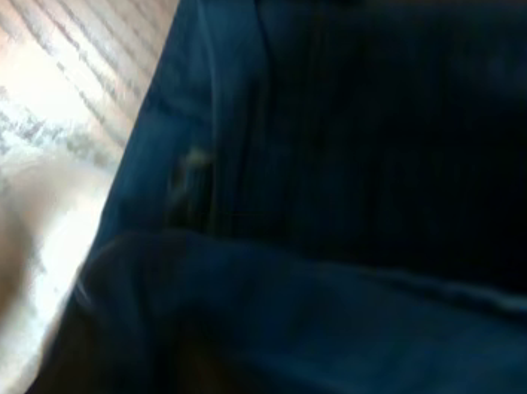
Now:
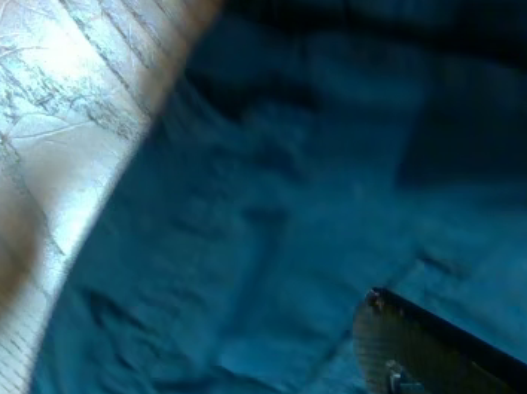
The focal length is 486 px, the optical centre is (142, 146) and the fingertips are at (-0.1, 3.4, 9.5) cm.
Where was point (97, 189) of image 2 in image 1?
[77, 212]
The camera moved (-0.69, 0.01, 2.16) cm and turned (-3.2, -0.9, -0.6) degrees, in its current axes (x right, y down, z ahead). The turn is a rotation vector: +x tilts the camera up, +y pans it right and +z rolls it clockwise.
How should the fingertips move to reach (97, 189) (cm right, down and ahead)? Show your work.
In image 1: (77, 212)
Lens distortion: small
Corrected for the turn = (77, 212) rotated by (3.2, 0.9, 0.6) degrees = (85, 184)
Shift in x = 85 - 97 = -12 px
Pixels from centre = 85 - 142 = -57 px
Depth = (focal length * move right - pixels from centre * move ahead) / shift = (486 * (-0.69) - (-57) * 2.16) / (-12) = (-335.34 - (-123.12)) / (-12) = -212.22 / (-12) = 17.7 cm
Right of the camera = (x - centre x) * depth / focal length = (97 - 142) * 17.7 / 486 = -1.6 cm
Down from the camera = (y - centre y) * depth / focal length = (189 - 146) * 17.7 / 486 = 1.6 cm
Offset = (right, down, depth) - fingertips = (-1.6, 1.6, 17.7) - (-0.1, 3.4, 9.5) = (-1.5, -1.8, 8.2) cm
Between the fingers? no
